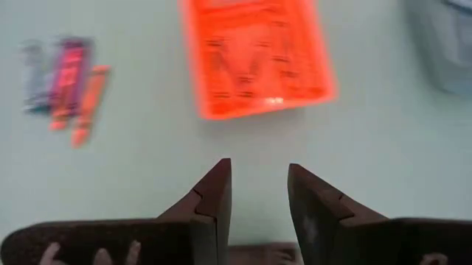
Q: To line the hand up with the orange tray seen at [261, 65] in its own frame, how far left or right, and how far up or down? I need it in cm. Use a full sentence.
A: It's 1.2 centimetres to the right and 3.5 centimetres up in the gripper's frame.
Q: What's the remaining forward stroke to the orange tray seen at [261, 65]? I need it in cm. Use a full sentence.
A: The forward distance from the fingertips along the approach axis to the orange tray is 16.0 centimetres.
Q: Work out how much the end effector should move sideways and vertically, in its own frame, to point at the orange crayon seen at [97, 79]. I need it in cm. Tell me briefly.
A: It's 16.1 centimetres to the left and 2.0 centimetres up.
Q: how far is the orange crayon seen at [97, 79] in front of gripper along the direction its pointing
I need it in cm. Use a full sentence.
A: The forward offset of the orange crayon seen at [97, 79] from the gripper's fingertips along the tool axis is 16.0 centimetres.
